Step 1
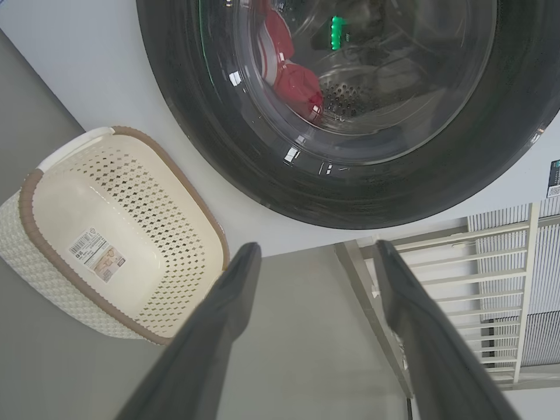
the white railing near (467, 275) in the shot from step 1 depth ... 173cm
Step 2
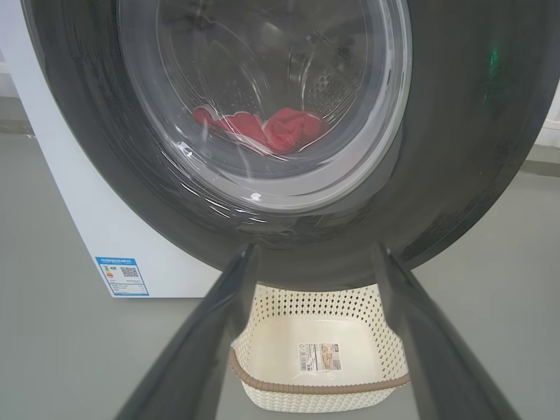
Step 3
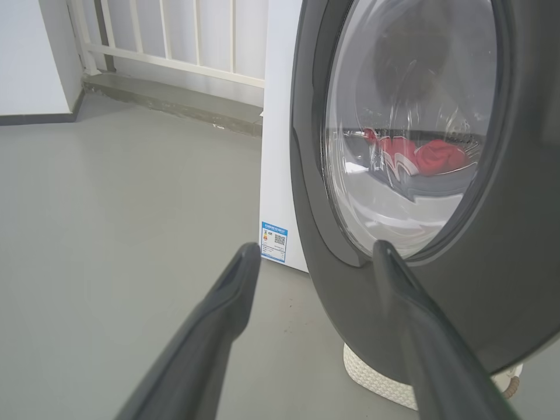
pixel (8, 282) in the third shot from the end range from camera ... 39cm
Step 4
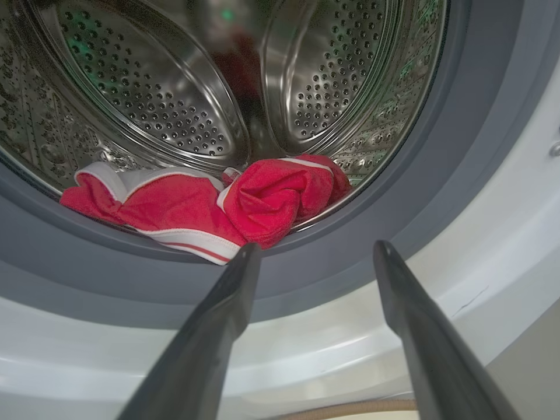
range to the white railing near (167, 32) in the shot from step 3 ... 124cm
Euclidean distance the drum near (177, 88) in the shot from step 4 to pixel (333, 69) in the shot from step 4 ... 24cm
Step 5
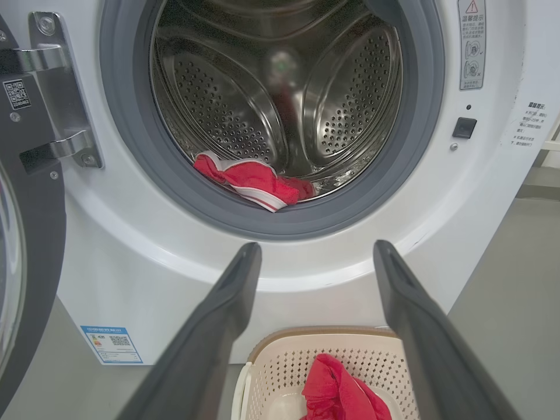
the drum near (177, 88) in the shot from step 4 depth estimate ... 46cm
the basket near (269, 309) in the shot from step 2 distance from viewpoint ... 59cm
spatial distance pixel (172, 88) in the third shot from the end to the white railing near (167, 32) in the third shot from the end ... 27cm
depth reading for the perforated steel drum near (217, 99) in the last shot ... 66cm
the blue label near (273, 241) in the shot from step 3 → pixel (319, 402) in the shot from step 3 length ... 36cm
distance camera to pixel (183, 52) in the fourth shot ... 43cm
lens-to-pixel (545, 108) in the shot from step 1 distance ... 28cm
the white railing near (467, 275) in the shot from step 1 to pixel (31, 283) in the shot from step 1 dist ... 209cm
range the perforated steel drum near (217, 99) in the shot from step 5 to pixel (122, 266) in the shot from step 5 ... 42cm
